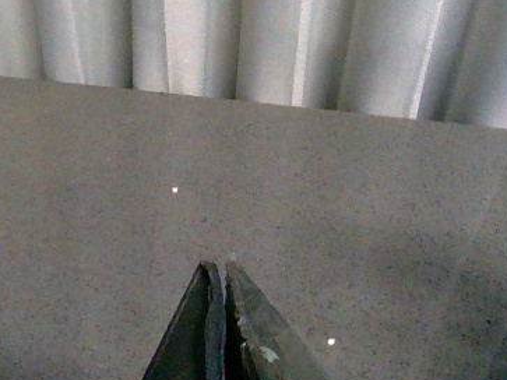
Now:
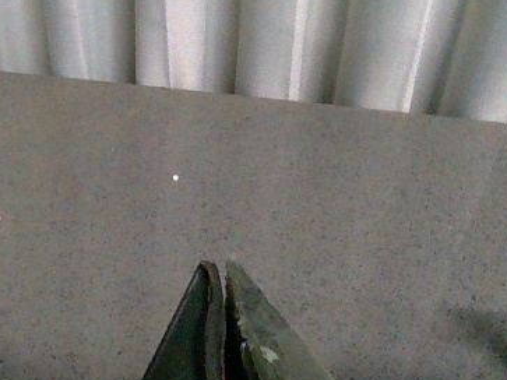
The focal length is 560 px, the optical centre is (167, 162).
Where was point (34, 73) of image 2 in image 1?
[28, 77]
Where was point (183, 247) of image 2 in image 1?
[183, 266]
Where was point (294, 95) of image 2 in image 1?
[297, 101]
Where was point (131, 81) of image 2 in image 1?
[129, 86]
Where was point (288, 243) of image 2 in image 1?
[293, 261]
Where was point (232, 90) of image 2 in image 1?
[233, 95]
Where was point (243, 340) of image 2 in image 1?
on the gripper
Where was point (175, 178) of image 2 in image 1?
[174, 190]
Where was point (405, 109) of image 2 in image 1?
[413, 116]
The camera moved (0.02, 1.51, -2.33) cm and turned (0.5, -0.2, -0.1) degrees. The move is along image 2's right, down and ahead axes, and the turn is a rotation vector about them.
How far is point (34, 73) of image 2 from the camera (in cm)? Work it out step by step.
Match in image 1: (28, 77)
Lens distortion: small
Without the rotation = (28, 77) rotated by (-0.5, 0.2, 0.1) degrees = (30, 82)
Parallax in y = 82 - 73 = 9 px, too small to triangulate
Estimated depth ≈ 76.5 cm
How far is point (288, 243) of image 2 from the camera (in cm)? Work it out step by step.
Match in image 1: (293, 261)
Lens distortion: small
Without the rotation = (293, 261) rotated by (-0.5, 0.2, 0.1) degrees = (295, 266)
Parallax in y = 266 - 243 = 23 px
Pixels from centre = 266 - 162 = 104 px
Depth = (focal length × move down - pixels from centre × move ahead) / parallax = (560 × 1.51 - 104 × (-2.33)) / 23 = (845.6 - (-242.32)) / 23 = 1087.92 / 23 = 47.3 cm
